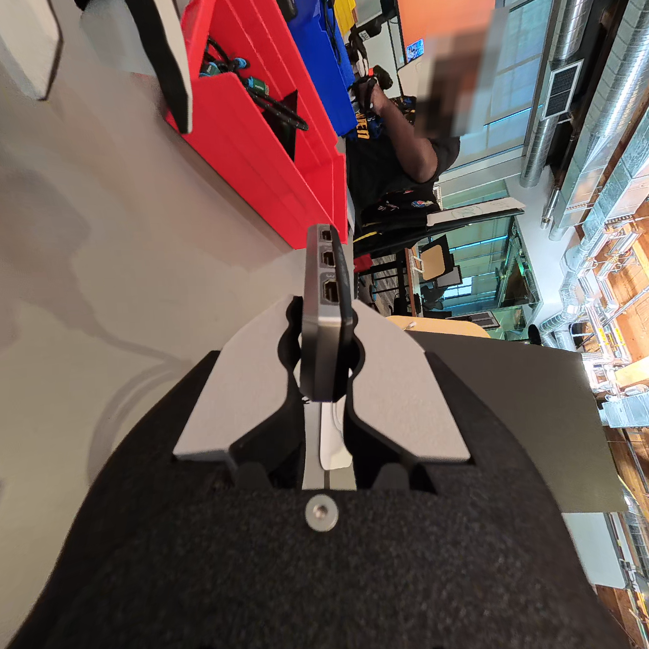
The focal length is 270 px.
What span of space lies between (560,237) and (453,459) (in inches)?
255.66

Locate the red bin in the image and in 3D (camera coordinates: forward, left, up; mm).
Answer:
(245, 147), at (310, 89, 201)

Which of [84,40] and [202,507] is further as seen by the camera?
[84,40]

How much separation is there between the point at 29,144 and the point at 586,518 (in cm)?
682.4

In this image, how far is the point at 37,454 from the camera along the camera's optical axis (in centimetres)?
17.0

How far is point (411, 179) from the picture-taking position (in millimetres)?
1180

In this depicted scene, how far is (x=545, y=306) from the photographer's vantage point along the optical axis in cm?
472.6

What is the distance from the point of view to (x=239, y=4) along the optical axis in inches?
13.47

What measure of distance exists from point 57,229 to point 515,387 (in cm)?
65.6

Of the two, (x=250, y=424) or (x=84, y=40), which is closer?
(x=250, y=424)

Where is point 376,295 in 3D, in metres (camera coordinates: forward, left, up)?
(4.161, -0.793, 0.442)

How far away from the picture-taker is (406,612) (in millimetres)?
39

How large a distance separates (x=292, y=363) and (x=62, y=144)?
0.259 meters

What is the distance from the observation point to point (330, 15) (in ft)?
2.492

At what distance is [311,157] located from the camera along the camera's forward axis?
1.750 feet

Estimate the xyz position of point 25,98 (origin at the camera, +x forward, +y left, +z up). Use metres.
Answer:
(0.189, 0.207, 0.157)

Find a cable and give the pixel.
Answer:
(258, 94)

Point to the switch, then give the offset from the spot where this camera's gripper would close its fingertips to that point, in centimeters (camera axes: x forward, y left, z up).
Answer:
[325, 316], offset (-5.4, -0.1, -0.8)

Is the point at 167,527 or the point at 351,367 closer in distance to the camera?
the point at 167,527

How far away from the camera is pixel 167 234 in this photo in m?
0.275
